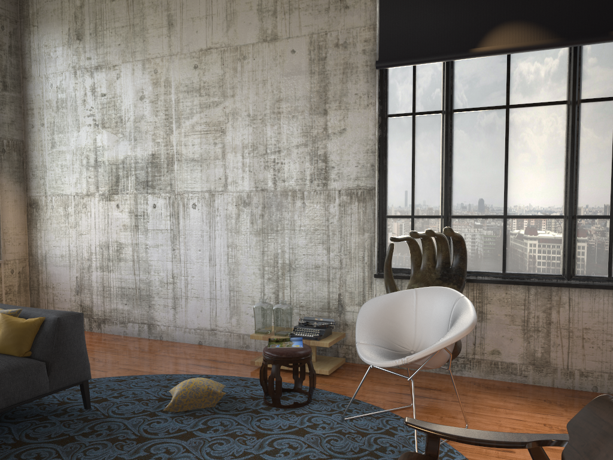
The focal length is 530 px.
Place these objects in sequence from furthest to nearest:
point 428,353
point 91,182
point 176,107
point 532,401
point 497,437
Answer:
point 91,182 > point 176,107 > point 532,401 > point 428,353 > point 497,437

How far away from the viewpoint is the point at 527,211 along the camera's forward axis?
5.00m

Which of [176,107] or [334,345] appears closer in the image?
[334,345]

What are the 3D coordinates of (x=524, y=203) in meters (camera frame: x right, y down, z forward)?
(2.06, -0.41, 5.00)

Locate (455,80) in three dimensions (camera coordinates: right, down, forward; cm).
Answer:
(146, -163, 519)

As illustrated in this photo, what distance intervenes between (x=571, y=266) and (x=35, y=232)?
6851 mm

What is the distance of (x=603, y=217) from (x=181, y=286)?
465cm

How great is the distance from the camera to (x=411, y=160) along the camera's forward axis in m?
5.42

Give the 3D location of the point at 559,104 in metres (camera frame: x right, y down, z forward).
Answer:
(2.30, -1.30, 4.83)

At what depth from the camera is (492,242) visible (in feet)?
16.9

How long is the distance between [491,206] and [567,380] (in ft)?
5.71

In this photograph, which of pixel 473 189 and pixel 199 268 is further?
pixel 199 268

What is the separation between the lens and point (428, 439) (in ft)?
8.66

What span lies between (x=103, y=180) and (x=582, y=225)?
565 cm

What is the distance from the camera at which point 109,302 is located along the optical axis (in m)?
7.07

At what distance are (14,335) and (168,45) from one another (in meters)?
3.98

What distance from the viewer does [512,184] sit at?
504 cm

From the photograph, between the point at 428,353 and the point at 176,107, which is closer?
the point at 428,353

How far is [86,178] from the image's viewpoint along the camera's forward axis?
279 inches

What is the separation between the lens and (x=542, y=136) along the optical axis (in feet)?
16.1

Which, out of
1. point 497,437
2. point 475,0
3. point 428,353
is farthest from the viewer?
point 475,0

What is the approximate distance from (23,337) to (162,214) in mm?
2866

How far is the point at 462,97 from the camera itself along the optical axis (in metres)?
5.17
